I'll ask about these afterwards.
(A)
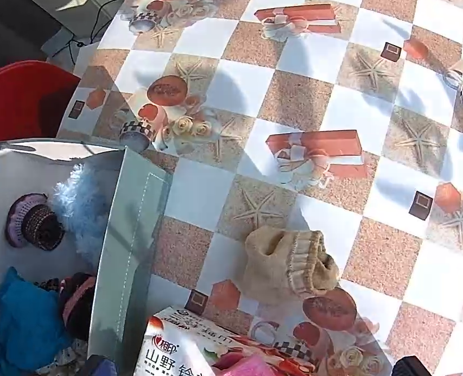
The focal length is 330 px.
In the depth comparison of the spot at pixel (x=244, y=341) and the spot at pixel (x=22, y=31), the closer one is the spot at pixel (x=244, y=341).
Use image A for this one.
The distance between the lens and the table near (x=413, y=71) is 315 mm.
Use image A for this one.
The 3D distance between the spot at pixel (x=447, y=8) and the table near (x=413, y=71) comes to 128 mm.
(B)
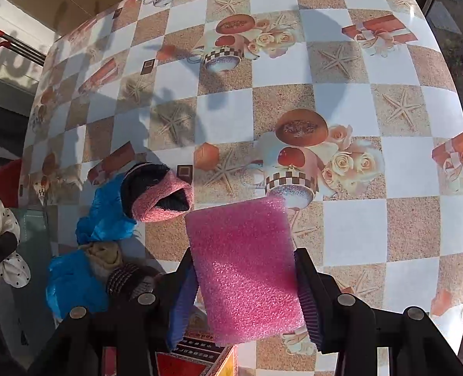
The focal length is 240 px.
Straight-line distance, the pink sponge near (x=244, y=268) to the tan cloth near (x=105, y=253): 229 mm.
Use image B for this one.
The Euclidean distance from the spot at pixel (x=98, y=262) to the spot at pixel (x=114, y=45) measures 379 mm.
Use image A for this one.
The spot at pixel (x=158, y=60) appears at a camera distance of 392 mm.
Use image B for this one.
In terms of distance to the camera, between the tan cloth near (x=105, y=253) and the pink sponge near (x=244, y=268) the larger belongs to the tan cloth.
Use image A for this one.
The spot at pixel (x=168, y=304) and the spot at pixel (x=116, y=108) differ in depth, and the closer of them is the spot at pixel (x=168, y=304).
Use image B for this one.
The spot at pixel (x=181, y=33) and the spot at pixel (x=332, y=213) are 339 mm apart.
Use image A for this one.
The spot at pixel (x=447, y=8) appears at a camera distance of 316 mm.
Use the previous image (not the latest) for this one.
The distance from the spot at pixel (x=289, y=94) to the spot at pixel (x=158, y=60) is 169 mm.
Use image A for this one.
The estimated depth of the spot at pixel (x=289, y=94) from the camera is 342 mm.
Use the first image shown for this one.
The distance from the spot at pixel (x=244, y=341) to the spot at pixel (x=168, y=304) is 94 mm.
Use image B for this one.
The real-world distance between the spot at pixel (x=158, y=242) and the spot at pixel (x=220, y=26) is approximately 316 mm.
